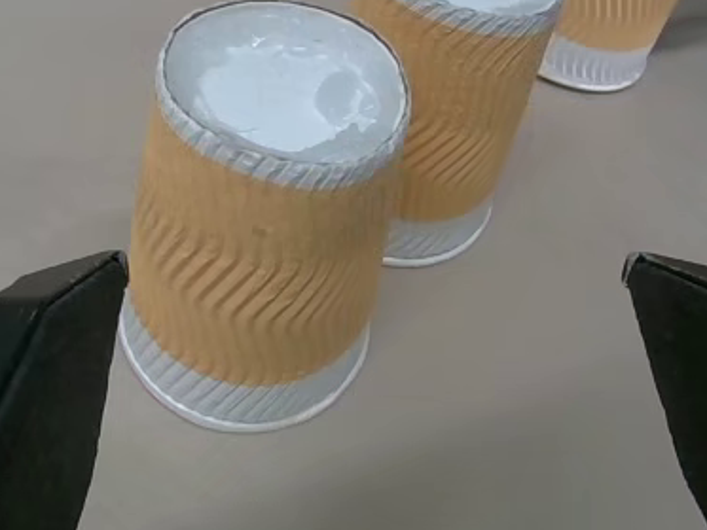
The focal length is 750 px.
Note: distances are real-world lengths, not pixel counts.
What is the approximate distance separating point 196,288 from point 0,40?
16.7 cm

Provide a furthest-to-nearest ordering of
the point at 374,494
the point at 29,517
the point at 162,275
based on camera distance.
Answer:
1. the point at 374,494
2. the point at 162,275
3. the point at 29,517

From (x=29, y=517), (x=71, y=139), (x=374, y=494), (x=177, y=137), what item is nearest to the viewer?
(x=29, y=517)

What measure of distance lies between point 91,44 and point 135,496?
17.3cm

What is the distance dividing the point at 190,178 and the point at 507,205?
0.146 m

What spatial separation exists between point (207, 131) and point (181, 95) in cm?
1.2

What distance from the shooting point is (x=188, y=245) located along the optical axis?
151 mm

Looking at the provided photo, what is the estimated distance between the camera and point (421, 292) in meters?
0.230

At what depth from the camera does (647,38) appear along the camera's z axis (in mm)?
303

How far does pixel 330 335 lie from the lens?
0.175 meters

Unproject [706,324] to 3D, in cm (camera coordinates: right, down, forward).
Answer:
(4.0, 0.7, 8.7)

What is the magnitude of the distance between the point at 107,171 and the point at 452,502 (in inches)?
5.65

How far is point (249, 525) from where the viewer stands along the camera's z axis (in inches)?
7.00

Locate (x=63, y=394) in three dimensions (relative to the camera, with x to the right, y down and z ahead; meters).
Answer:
(-0.030, 0.013, 0.076)

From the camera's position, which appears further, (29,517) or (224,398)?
(224,398)

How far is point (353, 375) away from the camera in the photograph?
0.206 metres

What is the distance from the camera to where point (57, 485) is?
75mm

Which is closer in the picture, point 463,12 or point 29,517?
point 29,517

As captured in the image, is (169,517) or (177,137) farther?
(169,517)

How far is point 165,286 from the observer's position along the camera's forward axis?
6.37 inches

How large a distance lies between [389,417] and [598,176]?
13.2 cm

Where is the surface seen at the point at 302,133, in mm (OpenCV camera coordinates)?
(-10, -25, 140)

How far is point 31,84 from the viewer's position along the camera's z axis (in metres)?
0.252
